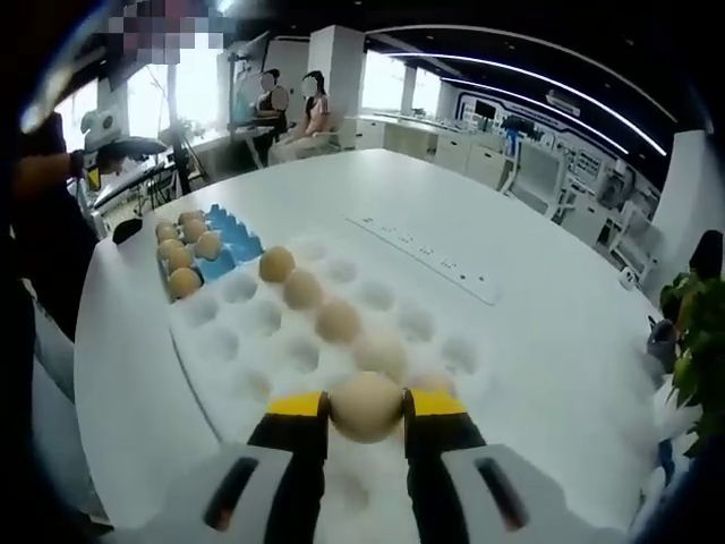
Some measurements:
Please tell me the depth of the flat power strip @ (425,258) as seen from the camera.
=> About 0.353m.
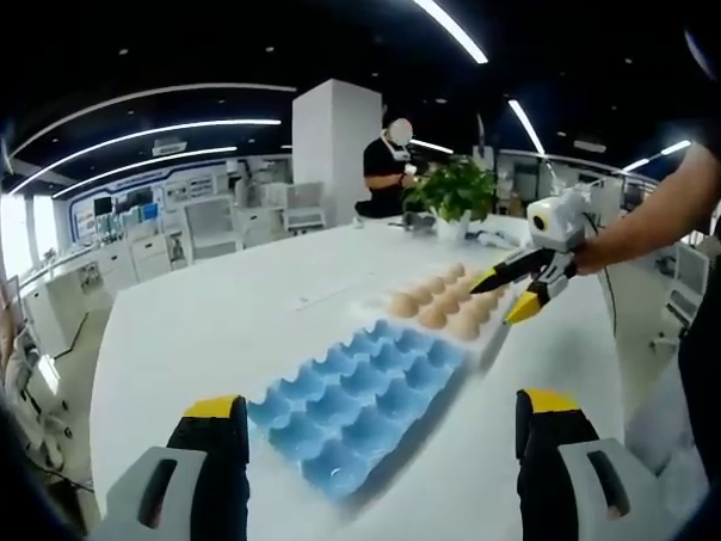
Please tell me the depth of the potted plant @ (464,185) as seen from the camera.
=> About 0.843m.
